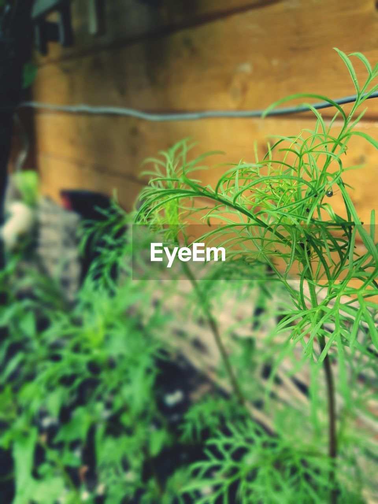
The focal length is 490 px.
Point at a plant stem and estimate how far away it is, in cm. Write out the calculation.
Pixel: (215, 335)
Opposite edges: (185, 262), (244, 403)
Size in pixels = √((244 − 185)² + (403 − 262)²) = 153 px
True size ≈ 20.0 cm
Depth = focal length × true size ÷ size in pixels = 490 × 20.0 ÷ 153 = 64.1 cm
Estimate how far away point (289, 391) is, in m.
0.812
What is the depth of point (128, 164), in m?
0.859
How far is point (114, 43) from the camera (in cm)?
82.5
